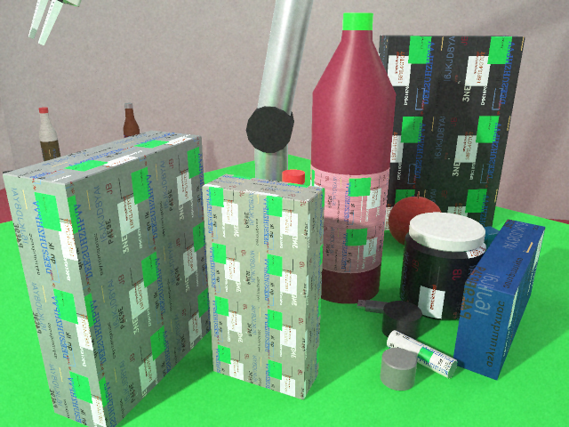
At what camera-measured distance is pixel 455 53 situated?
661mm

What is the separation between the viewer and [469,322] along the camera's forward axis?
43.5cm

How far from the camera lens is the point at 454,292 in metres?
0.507

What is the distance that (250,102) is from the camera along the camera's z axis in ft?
10.258

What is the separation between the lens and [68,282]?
1.097 ft

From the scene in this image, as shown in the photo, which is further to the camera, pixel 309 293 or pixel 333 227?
pixel 333 227

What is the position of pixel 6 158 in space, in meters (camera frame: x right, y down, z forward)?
(-2.049, -0.403, 3.555)

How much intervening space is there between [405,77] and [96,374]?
537 millimetres

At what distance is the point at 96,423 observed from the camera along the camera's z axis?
0.379m

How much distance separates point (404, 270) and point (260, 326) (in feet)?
0.678

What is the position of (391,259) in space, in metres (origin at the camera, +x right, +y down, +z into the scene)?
(0.147, 0.063, 0.663)

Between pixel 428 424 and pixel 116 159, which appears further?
pixel 428 424

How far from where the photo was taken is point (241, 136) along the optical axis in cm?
322.0

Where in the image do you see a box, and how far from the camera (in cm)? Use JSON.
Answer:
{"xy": [265, 280], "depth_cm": 38.7}

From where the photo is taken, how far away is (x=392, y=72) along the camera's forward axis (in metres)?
0.668

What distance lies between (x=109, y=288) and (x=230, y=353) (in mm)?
131

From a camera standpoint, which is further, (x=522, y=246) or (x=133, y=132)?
(x=133, y=132)

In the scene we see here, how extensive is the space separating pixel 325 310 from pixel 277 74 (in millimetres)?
339
